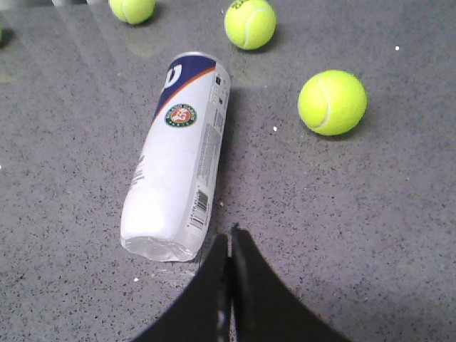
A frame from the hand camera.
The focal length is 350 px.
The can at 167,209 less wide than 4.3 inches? Yes.
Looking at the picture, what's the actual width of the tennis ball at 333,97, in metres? I'd estimate 0.063 metres.
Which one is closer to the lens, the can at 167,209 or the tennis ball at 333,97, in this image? The can, by the look of it.
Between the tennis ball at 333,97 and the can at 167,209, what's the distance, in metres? Just about 0.186 metres.
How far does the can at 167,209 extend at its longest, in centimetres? About 20.7 centimetres, I think.
